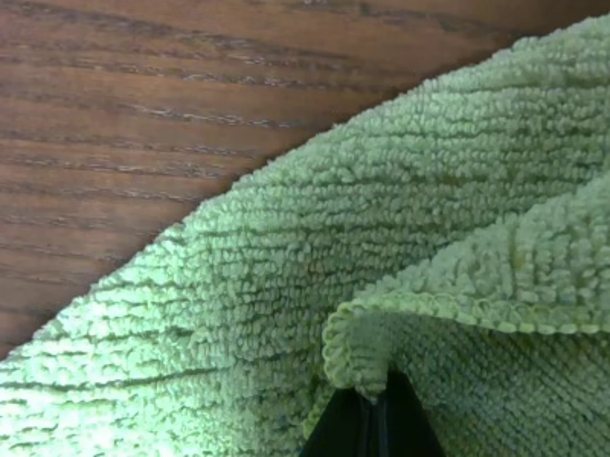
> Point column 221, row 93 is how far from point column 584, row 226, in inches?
Roughly 2.9 in
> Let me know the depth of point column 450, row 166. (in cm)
Roughly 9.3 cm
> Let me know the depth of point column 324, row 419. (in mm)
Roughly 73 mm
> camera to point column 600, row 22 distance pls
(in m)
Roughly 0.088 m
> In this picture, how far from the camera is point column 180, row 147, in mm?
Roughly 105 mm
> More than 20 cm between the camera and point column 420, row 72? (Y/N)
N
